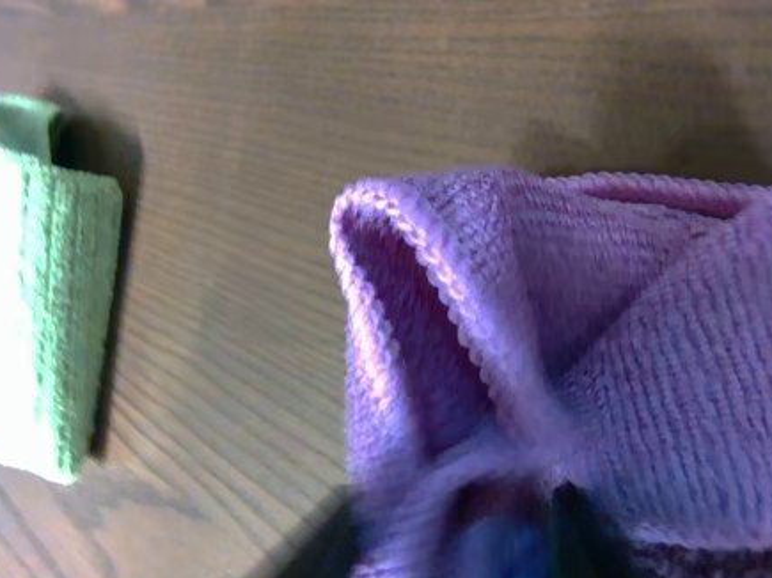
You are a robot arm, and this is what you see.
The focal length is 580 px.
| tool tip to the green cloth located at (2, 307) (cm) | 22 |
